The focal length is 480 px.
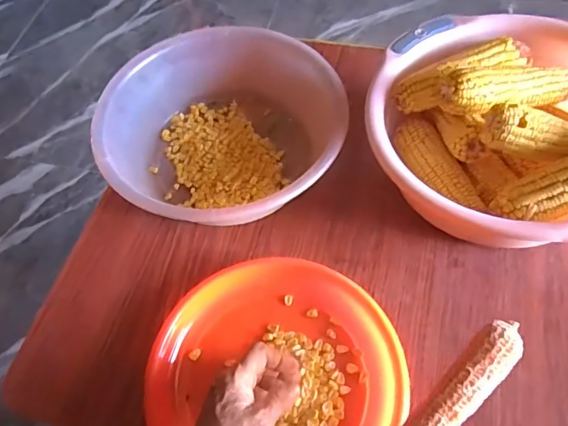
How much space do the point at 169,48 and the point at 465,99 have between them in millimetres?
354

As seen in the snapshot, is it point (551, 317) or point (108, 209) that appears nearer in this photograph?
point (551, 317)

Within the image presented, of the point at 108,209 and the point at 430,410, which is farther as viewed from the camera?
the point at 108,209

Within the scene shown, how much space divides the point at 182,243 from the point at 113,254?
7.7cm

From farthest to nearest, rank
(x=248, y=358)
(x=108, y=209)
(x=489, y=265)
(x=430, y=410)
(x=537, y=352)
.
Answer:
(x=108, y=209)
(x=489, y=265)
(x=537, y=352)
(x=248, y=358)
(x=430, y=410)

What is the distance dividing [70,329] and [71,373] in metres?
0.043

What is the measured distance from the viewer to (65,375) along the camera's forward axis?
462 millimetres

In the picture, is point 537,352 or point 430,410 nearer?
point 430,410

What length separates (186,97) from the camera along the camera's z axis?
0.629 m

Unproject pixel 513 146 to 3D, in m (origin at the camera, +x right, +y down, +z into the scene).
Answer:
(0.221, -0.065, 0.466)

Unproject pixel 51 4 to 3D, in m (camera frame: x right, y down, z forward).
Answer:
(-0.713, -0.640, 1.436)

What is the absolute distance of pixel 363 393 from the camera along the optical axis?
450 mm

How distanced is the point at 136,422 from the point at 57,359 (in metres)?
0.100

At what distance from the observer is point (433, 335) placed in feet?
1.566

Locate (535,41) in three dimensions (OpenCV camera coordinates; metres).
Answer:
(0.283, -0.194, 0.545)

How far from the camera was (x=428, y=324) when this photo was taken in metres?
0.484

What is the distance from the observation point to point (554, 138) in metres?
0.459

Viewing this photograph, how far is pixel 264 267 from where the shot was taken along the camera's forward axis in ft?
1.657

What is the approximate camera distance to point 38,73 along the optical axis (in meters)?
1.298

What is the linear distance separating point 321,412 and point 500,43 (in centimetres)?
43.8

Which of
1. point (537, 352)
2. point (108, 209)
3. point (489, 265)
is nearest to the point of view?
point (537, 352)

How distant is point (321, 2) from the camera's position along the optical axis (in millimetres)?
1425

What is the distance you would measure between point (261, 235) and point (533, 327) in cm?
29.3
